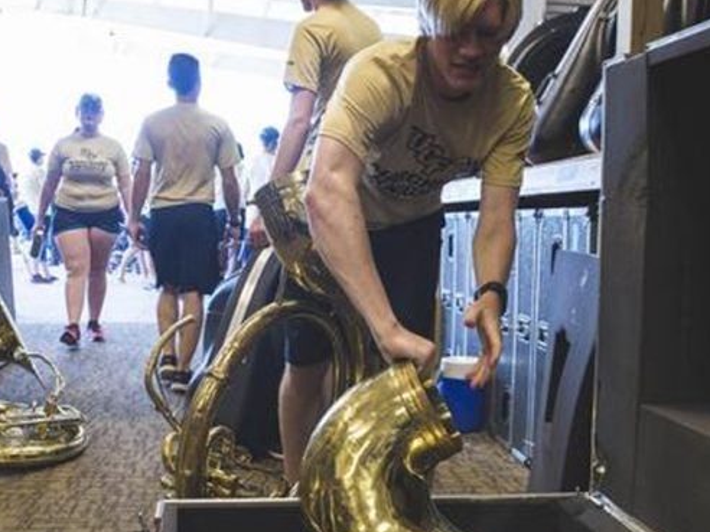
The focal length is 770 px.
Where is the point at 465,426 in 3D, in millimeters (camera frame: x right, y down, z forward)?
(353, 516, 2519)

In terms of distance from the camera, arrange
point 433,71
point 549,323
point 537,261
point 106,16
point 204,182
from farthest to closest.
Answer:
point 106,16
point 204,182
point 537,261
point 549,323
point 433,71

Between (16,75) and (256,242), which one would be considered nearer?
(256,242)

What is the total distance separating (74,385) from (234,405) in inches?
45.6

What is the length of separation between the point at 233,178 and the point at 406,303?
1.84 metres

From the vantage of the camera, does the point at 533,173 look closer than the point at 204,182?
Yes

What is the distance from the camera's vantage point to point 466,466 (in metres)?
2.19

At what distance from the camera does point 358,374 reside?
3.95ft

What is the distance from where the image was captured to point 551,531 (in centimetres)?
107

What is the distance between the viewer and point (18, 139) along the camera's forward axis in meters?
9.43

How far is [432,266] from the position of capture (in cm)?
153

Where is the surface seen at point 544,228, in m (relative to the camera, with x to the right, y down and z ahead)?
(0.50, -0.10, 2.11)

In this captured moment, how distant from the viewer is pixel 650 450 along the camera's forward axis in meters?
0.98

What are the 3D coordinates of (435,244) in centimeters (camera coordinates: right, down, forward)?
(16, -4, 153)

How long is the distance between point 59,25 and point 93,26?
17.6 inches

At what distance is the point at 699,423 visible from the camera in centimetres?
93

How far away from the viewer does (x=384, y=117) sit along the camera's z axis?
3.62 ft

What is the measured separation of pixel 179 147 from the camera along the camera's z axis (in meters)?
2.97

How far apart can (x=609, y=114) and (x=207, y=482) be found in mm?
868

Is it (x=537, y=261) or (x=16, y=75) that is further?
(x=16, y=75)

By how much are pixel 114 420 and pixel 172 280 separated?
2.27 feet

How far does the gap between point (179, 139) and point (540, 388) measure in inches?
65.7

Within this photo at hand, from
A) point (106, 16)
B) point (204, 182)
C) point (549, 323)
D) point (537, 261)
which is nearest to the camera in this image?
point (549, 323)
